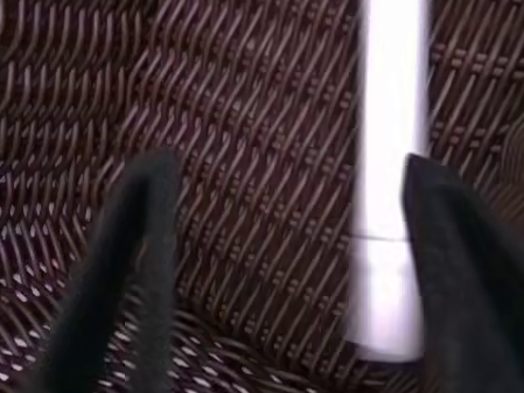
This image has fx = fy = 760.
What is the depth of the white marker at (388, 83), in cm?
21.7
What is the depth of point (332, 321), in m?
0.24
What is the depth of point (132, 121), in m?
0.27
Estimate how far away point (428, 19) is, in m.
0.22
